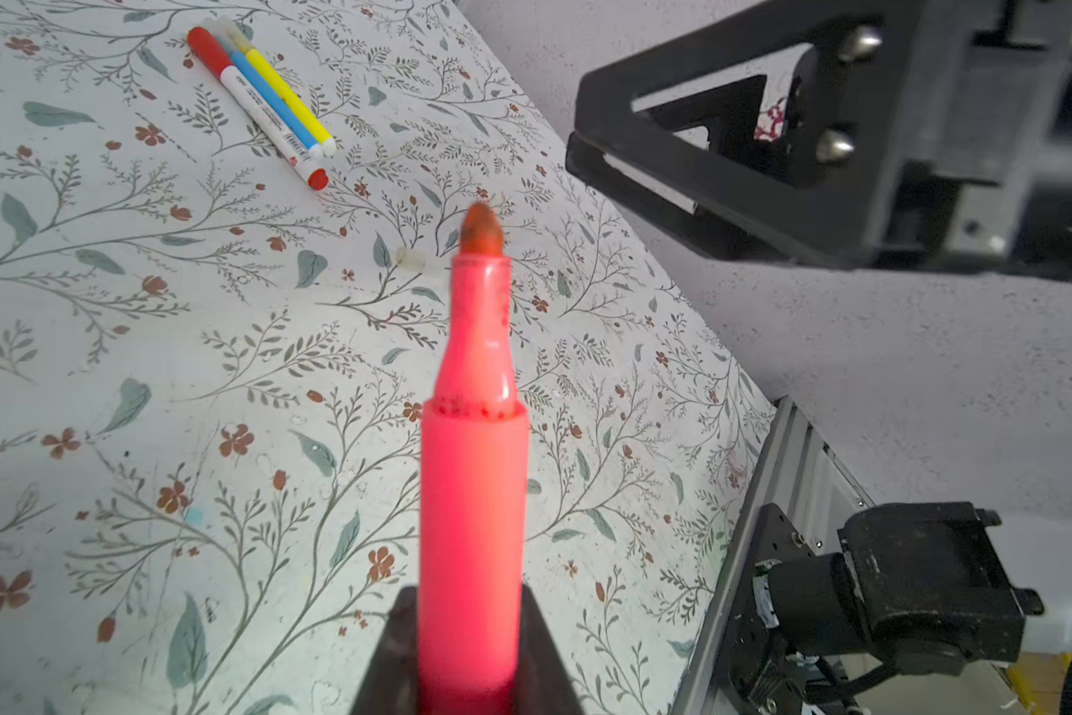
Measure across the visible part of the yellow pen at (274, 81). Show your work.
Physical size ≈ 13.9 cm
Opposite edges: (220, 18), (335, 152)
Size in the image = √((335 − 220)² + (152 − 18)²) = 177 px
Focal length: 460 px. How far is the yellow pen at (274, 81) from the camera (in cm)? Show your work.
Distance from the camera = focal length × physical size / size in the image = 460 × 13.9 / 177 = 36.1 cm
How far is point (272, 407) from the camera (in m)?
0.26
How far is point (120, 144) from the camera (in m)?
0.28
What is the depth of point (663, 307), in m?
0.55
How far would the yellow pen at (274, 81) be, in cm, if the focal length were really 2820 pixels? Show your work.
Distance from the camera = focal length × physical size / size in the image = 2820 × 13.9 / 177 = 221.5 cm
